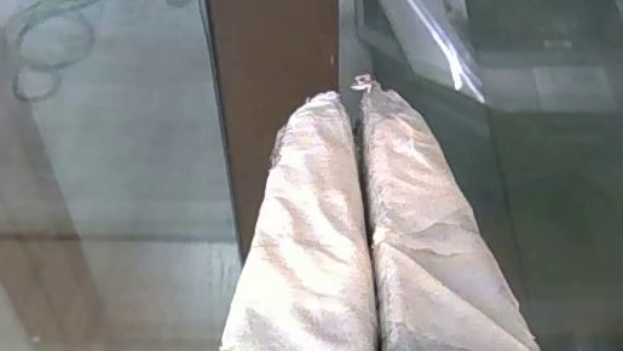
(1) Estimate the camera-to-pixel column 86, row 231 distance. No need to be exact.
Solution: roughly 0.73 metres
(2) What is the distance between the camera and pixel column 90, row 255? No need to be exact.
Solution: roughly 0.76 metres
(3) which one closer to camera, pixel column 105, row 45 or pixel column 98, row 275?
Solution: pixel column 105, row 45
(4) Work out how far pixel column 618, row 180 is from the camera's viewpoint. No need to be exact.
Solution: roughly 0.71 metres
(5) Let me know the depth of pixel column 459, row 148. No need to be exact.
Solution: roughly 0.67 metres
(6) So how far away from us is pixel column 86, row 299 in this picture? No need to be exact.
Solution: roughly 0.83 metres
